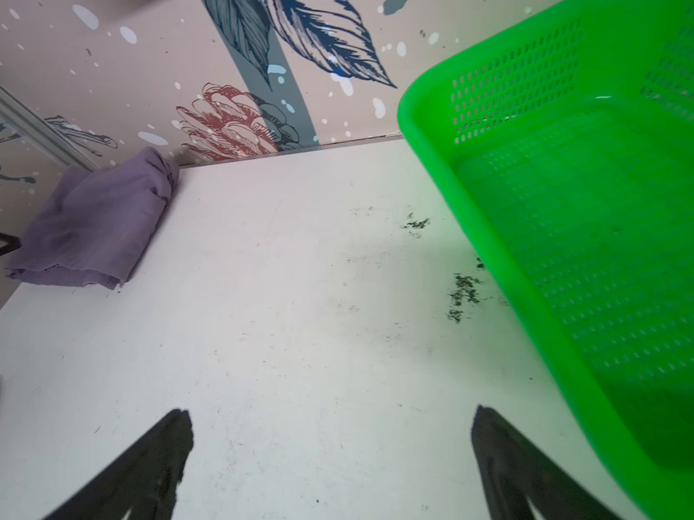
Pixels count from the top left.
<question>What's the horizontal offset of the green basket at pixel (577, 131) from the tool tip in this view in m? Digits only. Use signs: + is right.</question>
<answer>+0.260</answer>
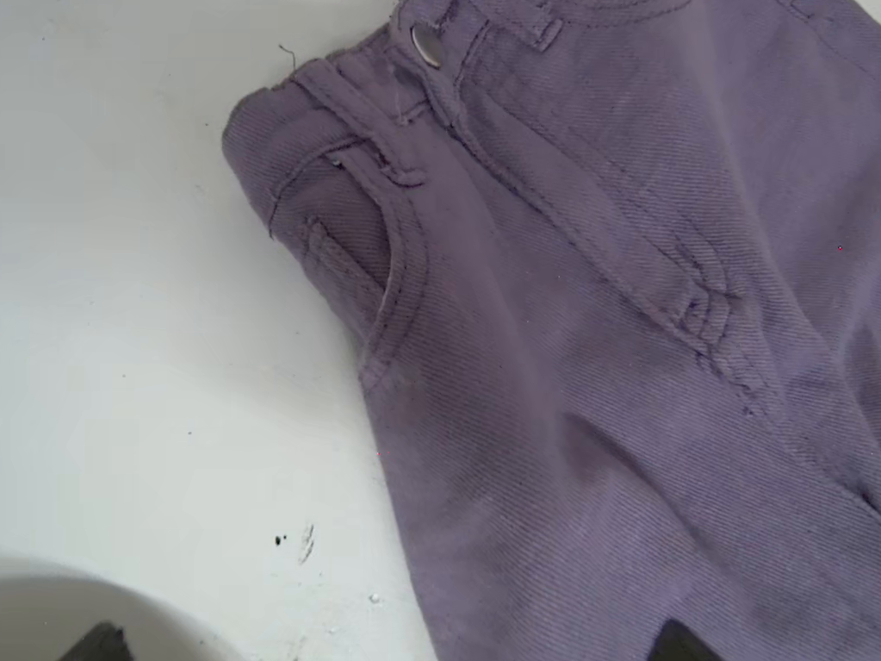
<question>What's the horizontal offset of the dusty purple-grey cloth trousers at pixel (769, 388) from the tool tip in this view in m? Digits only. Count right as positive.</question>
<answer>+0.134</answer>
